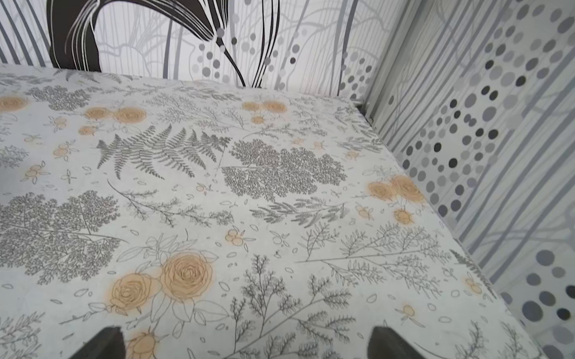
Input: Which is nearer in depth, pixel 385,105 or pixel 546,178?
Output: Pixel 546,178
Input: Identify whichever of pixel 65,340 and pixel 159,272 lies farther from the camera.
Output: Pixel 159,272
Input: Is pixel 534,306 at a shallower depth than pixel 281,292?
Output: No
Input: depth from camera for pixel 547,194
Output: 31.4 centimeters
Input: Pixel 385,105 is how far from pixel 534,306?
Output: 33.5 centimeters
